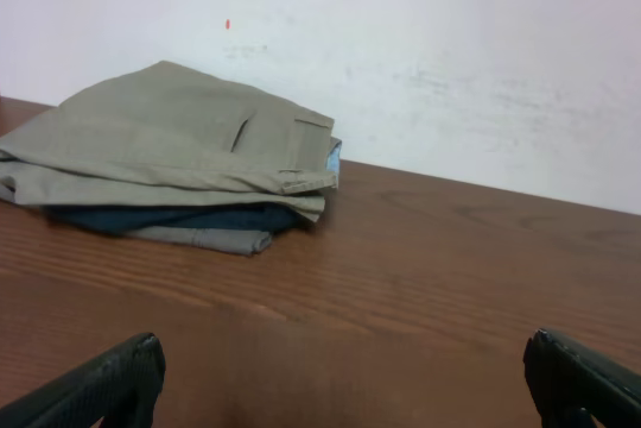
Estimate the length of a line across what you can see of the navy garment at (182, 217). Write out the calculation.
True size ≈ 24.4 cm
Opposite edges: (54, 219), (302, 217)
Apparent size = sqrt((302 - 54)^2 + (219 - 217)^2) = 248 px
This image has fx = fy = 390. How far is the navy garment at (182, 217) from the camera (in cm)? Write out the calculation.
Depth = focal length * true size / apparent size = 390 * 24.4 / 248 = 38.4 cm
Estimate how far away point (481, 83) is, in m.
0.528
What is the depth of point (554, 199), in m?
0.623
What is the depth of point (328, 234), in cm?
43.5
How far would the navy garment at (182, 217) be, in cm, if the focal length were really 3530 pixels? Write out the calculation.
Depth = focal length * true size / apparent size = 3530 * 24.4 / 248 = 347.3 cm
